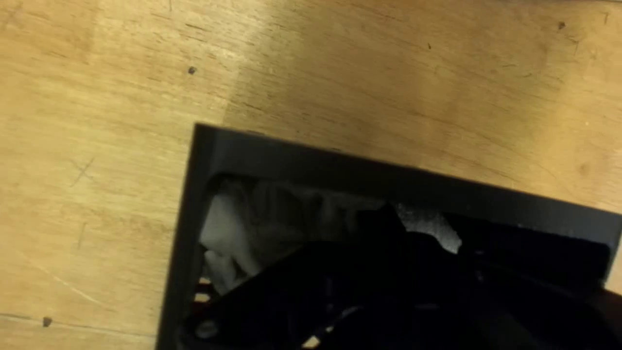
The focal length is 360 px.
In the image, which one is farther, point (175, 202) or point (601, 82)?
point (601, 82)

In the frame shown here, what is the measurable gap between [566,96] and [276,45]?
21.0 centimetres

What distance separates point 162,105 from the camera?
0.20 meters

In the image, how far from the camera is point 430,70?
23.3 cm

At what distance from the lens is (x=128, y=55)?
197 millimetres

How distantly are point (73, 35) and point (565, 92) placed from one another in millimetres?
317

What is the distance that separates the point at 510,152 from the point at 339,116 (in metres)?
0.13

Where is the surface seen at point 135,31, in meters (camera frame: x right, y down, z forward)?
(-0.097, -0.080, 0.196)

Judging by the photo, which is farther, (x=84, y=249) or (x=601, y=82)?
(x=601, y=82)

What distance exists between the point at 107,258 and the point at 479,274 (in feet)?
0.66

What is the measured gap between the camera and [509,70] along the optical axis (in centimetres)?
24.5

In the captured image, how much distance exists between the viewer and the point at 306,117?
222mm

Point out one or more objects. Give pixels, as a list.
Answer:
- cloth [226,223]

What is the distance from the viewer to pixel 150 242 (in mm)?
213

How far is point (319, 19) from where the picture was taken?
0.704ft

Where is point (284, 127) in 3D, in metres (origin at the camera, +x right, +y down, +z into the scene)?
(-0.018, -0.031, 0.220)

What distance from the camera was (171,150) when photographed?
208mm

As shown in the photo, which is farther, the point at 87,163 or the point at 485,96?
the point at 485,96
